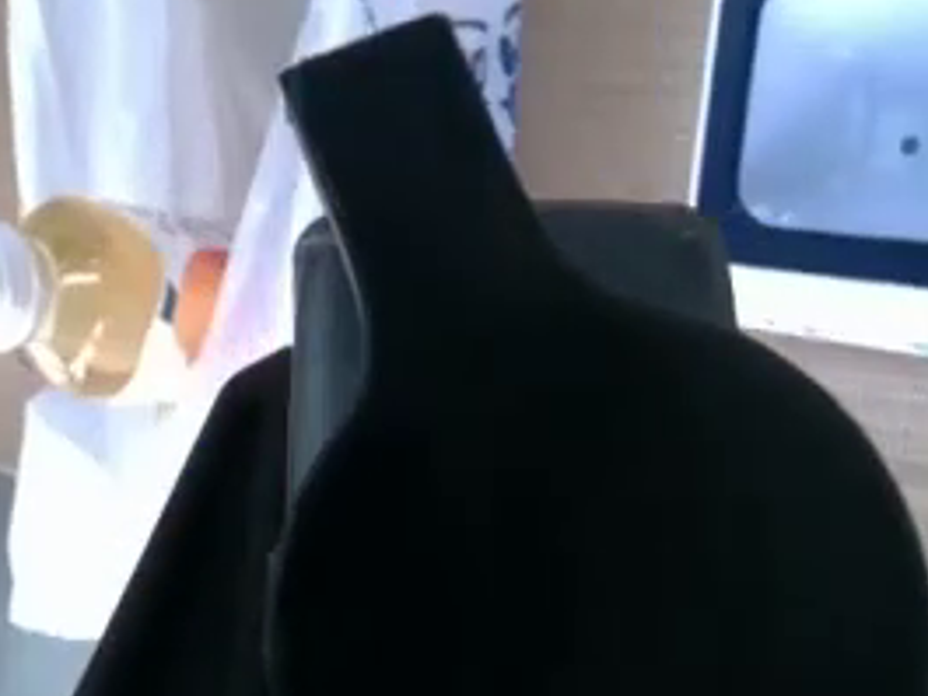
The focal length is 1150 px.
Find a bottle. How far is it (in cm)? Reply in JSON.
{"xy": [75, 285], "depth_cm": 36.2}
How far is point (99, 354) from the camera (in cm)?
36.7
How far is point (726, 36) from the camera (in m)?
0.309
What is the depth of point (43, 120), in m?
0.447
